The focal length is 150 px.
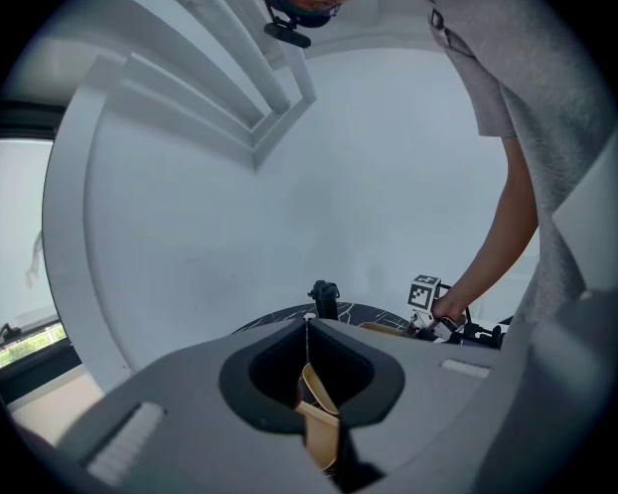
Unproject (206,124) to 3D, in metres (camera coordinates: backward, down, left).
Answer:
(-0.506, -0.588, 0.489)

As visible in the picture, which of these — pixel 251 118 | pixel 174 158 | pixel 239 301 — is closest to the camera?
pixel 174 158

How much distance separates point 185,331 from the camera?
395 mm

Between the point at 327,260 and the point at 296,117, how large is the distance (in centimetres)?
97.4

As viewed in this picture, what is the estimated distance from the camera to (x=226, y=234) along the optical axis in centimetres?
65.9

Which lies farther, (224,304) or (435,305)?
(224,304)

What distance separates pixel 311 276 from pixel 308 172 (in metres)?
0.670

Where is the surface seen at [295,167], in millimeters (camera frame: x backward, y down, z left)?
(-877, -503, 83)

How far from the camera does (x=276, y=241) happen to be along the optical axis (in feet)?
3.275

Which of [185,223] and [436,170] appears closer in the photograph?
[185,223]

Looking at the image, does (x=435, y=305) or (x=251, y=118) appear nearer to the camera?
(x=435, y=305)

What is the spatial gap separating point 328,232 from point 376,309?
0.505 m

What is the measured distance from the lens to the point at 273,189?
937 mm

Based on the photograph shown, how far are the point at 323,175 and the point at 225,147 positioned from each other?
0.580m

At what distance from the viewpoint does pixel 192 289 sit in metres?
0.460

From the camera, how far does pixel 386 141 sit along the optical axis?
714mm

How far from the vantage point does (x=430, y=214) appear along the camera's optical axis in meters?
0.733

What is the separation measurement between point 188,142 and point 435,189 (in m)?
1.264

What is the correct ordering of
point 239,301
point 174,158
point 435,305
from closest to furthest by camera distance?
point 435,305, point 174,158, point 239,301

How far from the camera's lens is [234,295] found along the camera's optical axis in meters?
0.669

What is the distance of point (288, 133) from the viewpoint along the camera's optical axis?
84.1cm

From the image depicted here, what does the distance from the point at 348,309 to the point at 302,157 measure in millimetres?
903

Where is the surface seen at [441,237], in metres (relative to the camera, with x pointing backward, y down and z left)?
(-0.738, -0.057, -0.799)
